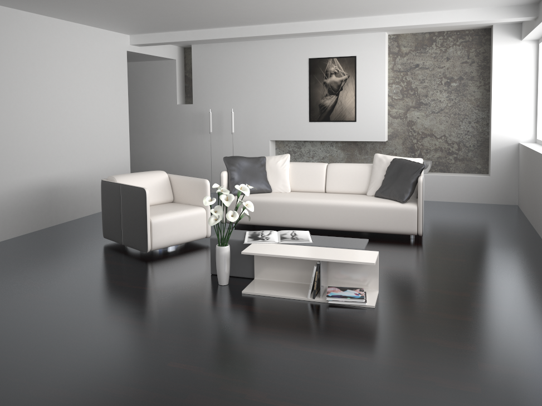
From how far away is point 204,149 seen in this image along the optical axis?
840 cm

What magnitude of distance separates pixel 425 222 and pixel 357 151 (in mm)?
2163

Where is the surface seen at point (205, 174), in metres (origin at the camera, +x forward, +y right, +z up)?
(8.47, -1.13, 0.50)

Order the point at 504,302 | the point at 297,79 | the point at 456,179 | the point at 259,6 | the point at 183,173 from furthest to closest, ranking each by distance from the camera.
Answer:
the point at 183,173
the point at 297,79
the point at 456,179
the point at 259,6
the point at 504,302

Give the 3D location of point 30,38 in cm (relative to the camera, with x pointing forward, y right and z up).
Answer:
(534, -272, 186)

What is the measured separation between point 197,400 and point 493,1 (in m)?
4.90

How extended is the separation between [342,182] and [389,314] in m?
2.64

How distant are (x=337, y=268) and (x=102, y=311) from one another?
1.71 m

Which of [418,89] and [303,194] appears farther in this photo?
[418,89]

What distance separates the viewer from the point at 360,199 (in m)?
5.36

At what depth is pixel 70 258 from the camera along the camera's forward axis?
4662 millimetres

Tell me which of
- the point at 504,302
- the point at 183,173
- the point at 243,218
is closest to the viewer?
the point at 504,302

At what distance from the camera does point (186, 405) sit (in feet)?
7.84

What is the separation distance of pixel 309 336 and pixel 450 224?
3366 mm

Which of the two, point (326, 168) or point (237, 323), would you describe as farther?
point (326, 168)

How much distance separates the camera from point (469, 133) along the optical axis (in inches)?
283

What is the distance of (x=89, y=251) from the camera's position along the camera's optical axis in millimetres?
4872

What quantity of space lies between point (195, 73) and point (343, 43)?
101 inches

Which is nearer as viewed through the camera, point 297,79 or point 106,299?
point 106,299

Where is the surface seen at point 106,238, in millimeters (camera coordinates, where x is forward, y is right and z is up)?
(5146, -1709, -361)

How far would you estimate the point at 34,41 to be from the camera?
5.41 meters

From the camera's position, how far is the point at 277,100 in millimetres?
7794

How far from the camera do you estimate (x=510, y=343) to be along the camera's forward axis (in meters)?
2.96
